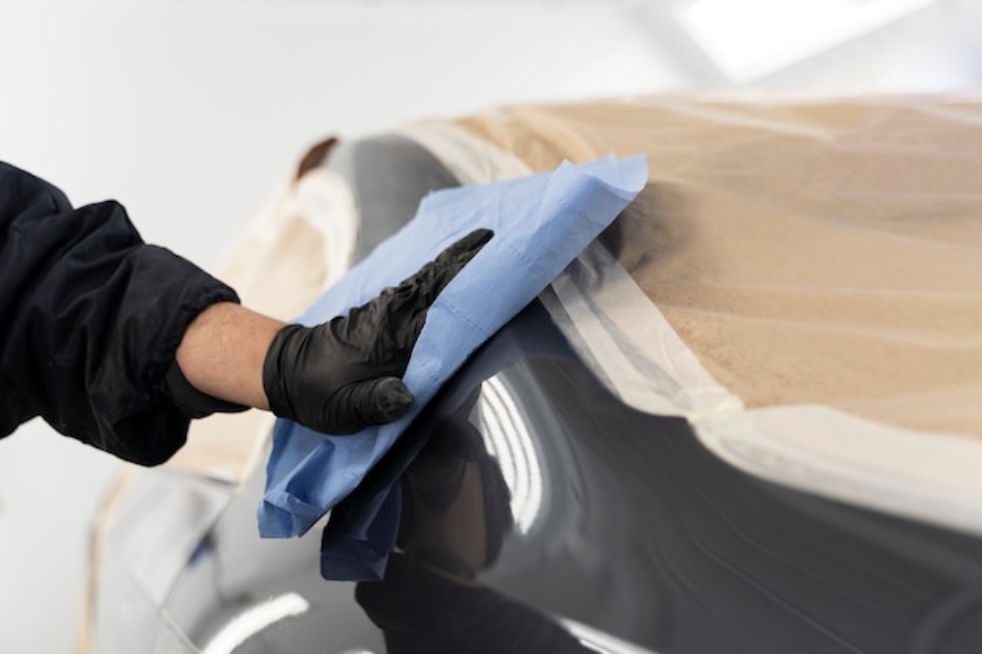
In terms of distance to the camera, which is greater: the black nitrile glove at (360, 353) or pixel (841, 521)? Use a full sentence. Checking the black nitrile glove at (360, 353) against pixel (841, 521), the farther from the camera turns out to be the black nitrile glove at (360, 353).
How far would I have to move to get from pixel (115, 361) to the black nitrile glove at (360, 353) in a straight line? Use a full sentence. The actual distance between pixel (115, 361) and the black nitrile glove at (360, 353) is close to 0.195 m.
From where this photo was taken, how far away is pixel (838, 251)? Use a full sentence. Pixel (838, 251) is at a depth of 0.990 m.
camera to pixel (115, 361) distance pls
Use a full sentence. The estimated depth of pixel (115, 361) from the camera is 1.066 m.
